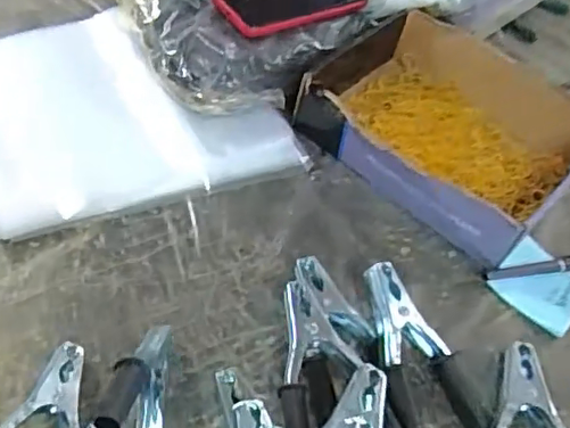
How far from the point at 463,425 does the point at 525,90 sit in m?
0.361

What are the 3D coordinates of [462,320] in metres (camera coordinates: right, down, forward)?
(0.153, 0.093, 0.583)

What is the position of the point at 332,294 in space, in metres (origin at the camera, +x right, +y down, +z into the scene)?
(0.039, 0.067, 0.546)

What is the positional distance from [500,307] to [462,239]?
0.068 meters

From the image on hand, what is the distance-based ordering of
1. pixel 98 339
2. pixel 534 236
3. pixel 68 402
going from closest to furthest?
1. pixel 68 402
2. pixel 98 339
3. pixel 534 236

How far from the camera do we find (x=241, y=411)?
1.498 ft

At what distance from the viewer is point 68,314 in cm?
51.7

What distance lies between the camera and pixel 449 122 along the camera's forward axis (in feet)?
2.280

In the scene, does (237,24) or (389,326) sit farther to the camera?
(237,24)

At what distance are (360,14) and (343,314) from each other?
1.140 feet

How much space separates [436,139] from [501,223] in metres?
0.133

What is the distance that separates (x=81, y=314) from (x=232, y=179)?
199mm

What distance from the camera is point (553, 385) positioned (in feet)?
1.833

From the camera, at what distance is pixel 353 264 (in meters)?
0.593

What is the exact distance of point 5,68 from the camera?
26.13 inches

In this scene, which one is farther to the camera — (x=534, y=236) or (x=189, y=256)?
(x=534, y=236)

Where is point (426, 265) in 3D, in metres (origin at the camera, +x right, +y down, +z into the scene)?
(0.127, 0.047, 0.607)

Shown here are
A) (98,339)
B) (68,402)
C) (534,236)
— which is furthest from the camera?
(534,236)

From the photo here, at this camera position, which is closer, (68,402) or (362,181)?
(68,402)

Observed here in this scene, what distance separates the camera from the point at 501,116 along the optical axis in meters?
0.718

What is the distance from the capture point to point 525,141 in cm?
71.4

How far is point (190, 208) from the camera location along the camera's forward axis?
0.602 metres

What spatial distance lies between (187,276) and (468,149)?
12.37 inches
